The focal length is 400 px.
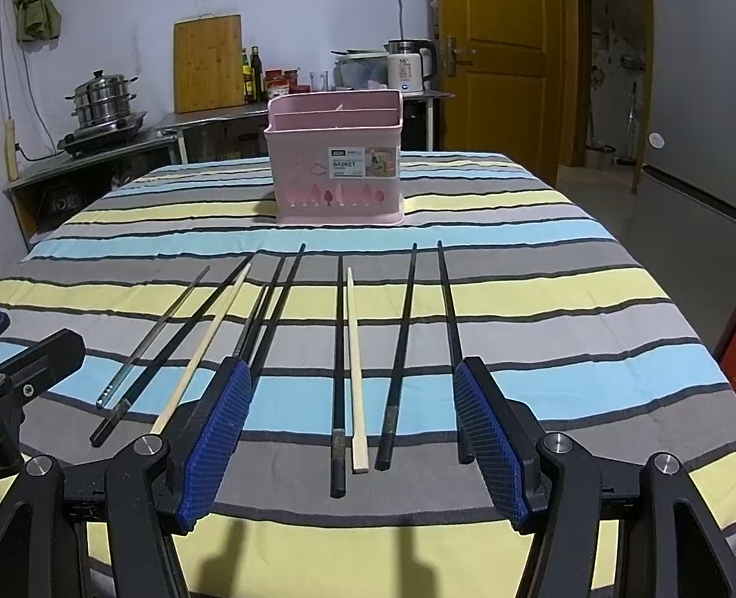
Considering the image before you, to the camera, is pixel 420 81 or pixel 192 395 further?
pixel 420 81

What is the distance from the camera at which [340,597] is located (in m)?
0.131

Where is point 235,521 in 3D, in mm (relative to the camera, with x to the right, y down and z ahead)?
(-61, 107, 160)

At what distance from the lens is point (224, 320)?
291mm

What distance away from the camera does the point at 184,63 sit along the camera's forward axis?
1.387 metres

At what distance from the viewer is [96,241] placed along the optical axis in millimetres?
416

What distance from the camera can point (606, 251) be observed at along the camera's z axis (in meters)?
0.341

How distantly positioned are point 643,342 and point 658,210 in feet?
3.472

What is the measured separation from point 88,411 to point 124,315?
110mm

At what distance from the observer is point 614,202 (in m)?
2.411

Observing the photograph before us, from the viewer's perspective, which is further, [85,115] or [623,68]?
[623,68]

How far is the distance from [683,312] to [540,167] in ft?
4.335

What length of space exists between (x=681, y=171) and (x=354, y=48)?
5.006ft

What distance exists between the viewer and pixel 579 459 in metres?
0.070

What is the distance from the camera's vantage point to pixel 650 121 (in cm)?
90.0

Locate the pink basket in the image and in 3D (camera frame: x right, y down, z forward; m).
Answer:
(335, 167), at (-0.034, -0.137, 0.398)

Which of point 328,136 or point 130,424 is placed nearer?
point 130,424

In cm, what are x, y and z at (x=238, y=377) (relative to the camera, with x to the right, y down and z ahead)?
(-3.6, 2.3, 10.7)
